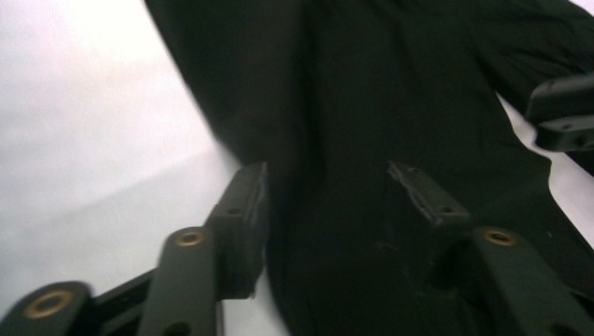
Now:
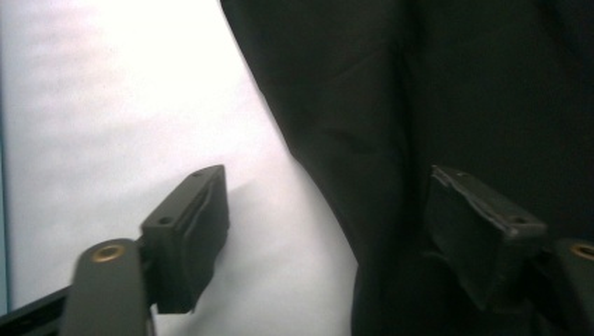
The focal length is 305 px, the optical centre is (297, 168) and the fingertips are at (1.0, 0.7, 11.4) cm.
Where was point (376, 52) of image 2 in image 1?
[281, 59]
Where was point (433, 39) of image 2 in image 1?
[322, 51]
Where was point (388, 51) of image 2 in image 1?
[290, 59]
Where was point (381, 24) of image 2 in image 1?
[284, 36]
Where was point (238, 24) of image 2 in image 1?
[166, 26]
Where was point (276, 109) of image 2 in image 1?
[200, 99]
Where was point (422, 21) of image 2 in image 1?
[314, 36]
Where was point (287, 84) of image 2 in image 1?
[209, 79]
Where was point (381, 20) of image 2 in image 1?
[284, 32]
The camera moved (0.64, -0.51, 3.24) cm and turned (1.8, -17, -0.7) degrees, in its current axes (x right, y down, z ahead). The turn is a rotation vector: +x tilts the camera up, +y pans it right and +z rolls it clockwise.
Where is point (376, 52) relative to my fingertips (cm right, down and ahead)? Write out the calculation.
In image 1: (281, 59)
Lens distortion: small
With the camera's turn undone = (281, 59) rotated by (-1.8, 17, 0.7) degrees = (374, 67)
Disparity in y = 67 − 52 = 15 px
Pixels from centre = 67 − 168 = -101 px
Depth = (focal length × move down − pixels from centre × move ahead) ÷ disparity = (305 × (-0.51) − (-101) × 3.24) ÷ 15 = (-155.55 − (-327.24)) ÷ 15 = 171.69 ÷ 15 = 11.4 cm
Right of the camera = (x − centre x) × depth ÷ focal length = (376 − 297) × 11.4 ÷ 305 = 3.0 cm
Down from the camera = (y − centre y) × depth ÷ focal length = (52 − 168) × 11.4 ÷ 305 = -4.3 cm
Offset = (right, down, depth) − fingertips = (3.0, -4.3, 11.4) − (1.0, 0.7, 11.4) = (2.0, -5.0, 0.0) cm
Is that point where the fingertips would close? no
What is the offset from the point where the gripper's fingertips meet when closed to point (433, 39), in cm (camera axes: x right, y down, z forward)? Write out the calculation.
In image 1: (322, 51)
Lens distortion: small
With the camera's turn undone = (322, 51) rotated by (-1.8, 17, 0.7) degrees = (419, 55)
Disparity in y = 55 − 39 = 16 px
Pixels from centre = 55 − 168 = -113 px
Depth = (focal length × move down − pixels from centre × move ahead) ÷ disparity = (305 × (-0.51) − (-113) × 3.24) ÷ 16 = (-155.55 − (-366.12)) ÷ 16 = 210.57 ÷ 16 = 13.2 cm
Right of the camera = (x − centre x) × depth ÷ focal length = (433 − 297) × 13.2 ÷ 305 = 5.9 cm
Down from the camera = (y − centre y) × depth ÷ focal length = (39 − 168) × 13.2 ÷ 305 = -5.6 cm
Offset = (right, down, depth) − fingertips = (5.9, -5.6, 13.2) − (1.0, 0.7, 11.4) = (4.9, -6.3, 1.8) cm
Is that point where the fingertips would close? no
